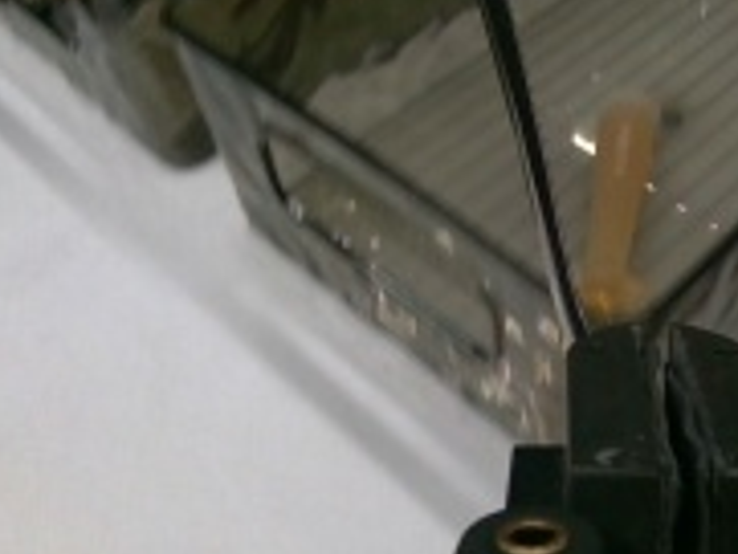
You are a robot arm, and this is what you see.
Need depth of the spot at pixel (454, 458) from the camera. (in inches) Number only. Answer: 9.1
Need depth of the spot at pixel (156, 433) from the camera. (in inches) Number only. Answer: 10.0
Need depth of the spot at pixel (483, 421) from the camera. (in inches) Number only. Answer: 9.4
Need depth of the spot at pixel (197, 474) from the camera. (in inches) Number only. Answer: 9.6
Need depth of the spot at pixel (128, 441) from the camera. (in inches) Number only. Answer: 10.0
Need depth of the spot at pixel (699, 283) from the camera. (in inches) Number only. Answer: 6.6
